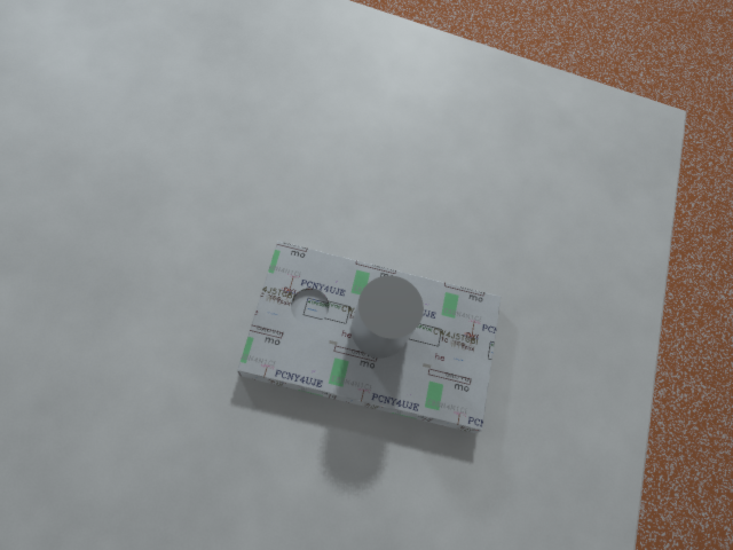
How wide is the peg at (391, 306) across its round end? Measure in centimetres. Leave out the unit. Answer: 3
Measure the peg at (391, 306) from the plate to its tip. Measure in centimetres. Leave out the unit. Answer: 4
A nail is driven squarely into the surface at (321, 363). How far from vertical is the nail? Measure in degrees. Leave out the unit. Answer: 0
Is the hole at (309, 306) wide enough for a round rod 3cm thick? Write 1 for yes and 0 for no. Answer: 0
